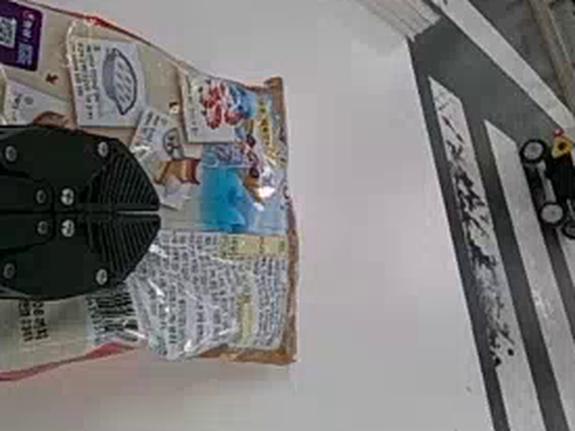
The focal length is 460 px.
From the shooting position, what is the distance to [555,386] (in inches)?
97.62

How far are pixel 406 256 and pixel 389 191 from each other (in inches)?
2.54

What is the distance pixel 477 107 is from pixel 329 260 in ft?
10.385

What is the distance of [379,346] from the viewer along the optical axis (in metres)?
0.348

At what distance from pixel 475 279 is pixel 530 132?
2304mm

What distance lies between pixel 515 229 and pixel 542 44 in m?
4.299

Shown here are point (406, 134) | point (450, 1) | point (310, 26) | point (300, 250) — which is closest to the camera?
point (300, 250)

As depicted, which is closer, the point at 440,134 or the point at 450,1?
the point at 440,134

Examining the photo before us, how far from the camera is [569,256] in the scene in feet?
11.498

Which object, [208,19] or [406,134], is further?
[406,134]

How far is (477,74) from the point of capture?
3.381 metres

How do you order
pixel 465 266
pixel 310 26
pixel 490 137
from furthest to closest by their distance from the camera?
pixel 490 137 > pixel 465 266 > pixel 310 26

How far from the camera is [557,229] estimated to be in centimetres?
350.1

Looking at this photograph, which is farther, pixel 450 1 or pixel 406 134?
pixel 450 1

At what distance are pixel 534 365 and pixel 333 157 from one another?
98.82 inches

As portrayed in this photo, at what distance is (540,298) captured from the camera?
2.751 metres

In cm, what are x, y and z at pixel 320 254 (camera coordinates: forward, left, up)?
(33.8, -2.5, -2.9)

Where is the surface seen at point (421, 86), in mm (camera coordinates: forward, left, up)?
(2541, -760, 730)

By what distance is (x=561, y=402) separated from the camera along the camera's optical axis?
8.100 feet

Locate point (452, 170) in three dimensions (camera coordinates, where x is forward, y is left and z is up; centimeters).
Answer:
(245.7, -90.5, 24.7)

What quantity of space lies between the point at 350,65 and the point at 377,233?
0.183 m

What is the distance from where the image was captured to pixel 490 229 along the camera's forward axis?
2.561 m

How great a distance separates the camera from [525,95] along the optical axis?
13.920ft
